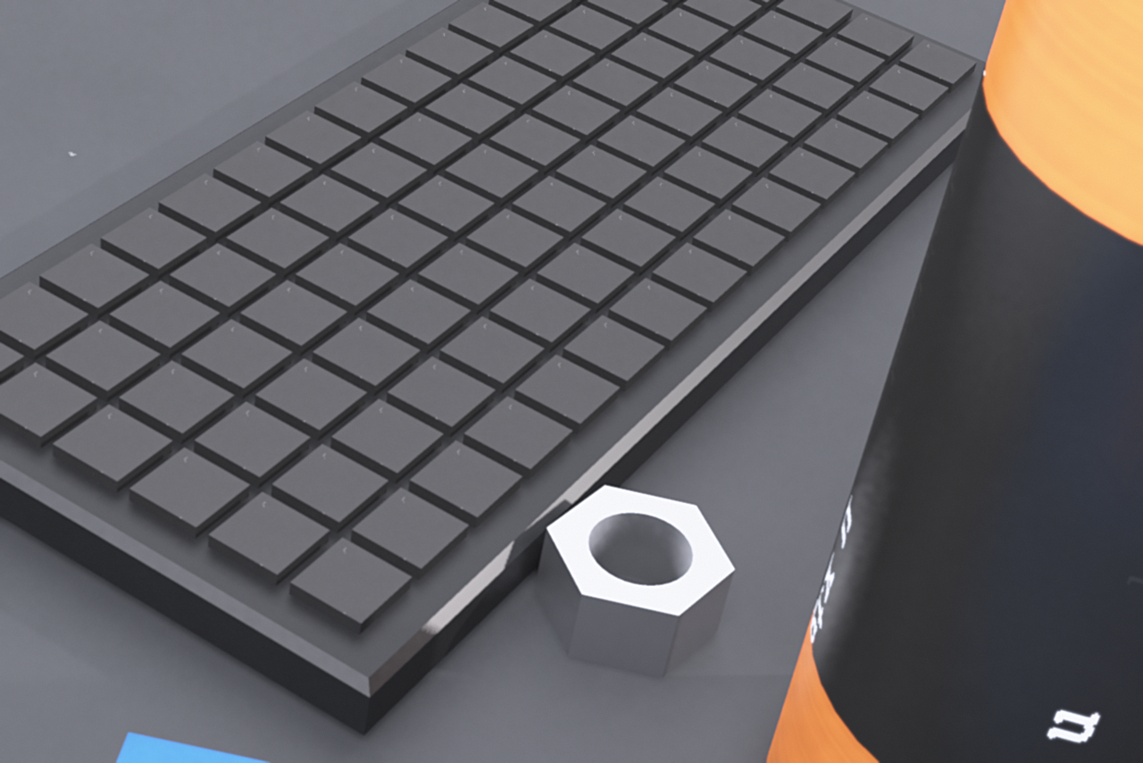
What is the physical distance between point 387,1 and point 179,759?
35.3cm

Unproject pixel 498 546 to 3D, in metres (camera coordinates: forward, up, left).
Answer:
(0.433, -0.032, 0.014)

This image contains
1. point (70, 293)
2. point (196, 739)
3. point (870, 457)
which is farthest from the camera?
point (70, 293)

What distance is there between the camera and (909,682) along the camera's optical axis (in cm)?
35.6

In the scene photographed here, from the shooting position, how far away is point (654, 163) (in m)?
0.54

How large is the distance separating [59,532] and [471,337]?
9.9 centimetres

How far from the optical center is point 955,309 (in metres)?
0.33

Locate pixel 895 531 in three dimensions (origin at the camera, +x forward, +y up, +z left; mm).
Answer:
(351, -23, -50)

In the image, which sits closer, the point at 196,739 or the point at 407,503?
the point at 196,739

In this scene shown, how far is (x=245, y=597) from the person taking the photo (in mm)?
411

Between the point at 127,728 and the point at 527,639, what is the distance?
79mm

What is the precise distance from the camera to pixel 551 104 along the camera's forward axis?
556 millimetres

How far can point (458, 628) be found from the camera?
0.42m

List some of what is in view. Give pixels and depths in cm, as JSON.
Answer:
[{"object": "nut", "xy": [645, 553], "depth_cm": 44.8}]

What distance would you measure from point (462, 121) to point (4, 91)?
0.372 feet

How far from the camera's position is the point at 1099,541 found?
1.060 feet

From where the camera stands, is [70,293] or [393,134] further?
[393,134]

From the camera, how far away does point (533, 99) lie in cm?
55.9
